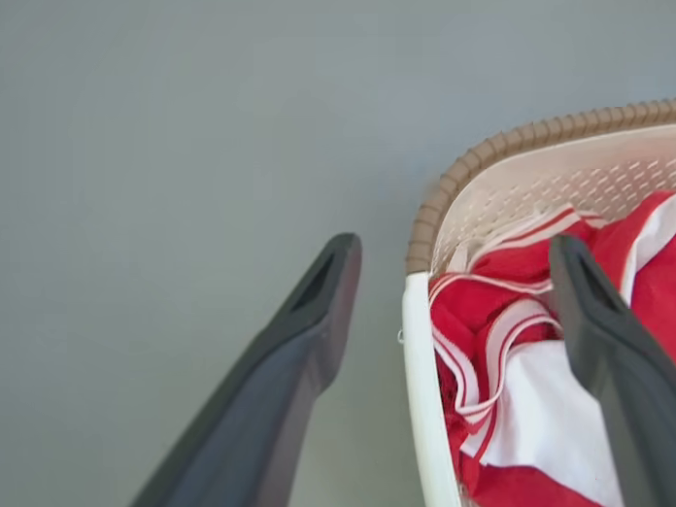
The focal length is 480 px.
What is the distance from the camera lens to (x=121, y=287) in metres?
0.33

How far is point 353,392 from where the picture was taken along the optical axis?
0.31 metres

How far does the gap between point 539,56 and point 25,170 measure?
14.76 inches

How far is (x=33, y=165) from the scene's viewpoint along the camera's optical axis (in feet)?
1.15

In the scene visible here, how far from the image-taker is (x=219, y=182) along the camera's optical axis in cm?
34.2

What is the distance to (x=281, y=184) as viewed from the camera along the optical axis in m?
0.34

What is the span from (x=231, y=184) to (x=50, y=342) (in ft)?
0.47

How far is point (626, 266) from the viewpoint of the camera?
0.698 feet

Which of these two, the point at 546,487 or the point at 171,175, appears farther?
the point at 171,175

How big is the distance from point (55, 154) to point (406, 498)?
1.040 feet

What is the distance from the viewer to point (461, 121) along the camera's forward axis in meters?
0.34

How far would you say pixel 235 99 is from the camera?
35.5 cm

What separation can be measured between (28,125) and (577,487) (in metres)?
0.41

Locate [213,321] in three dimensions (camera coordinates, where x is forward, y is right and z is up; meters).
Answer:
(0.323, -0.076, -0.041)

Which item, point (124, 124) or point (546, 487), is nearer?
point (546, 487)

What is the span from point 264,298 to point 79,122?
6.96 inches

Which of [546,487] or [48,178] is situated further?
[48,178]

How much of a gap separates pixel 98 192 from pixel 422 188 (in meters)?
0.21

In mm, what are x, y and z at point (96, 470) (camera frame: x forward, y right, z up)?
(309, -136, -124)

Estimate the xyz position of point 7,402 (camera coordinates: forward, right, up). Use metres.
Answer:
(0.319, -0.190, -0.086)

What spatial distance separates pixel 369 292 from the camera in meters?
0.32
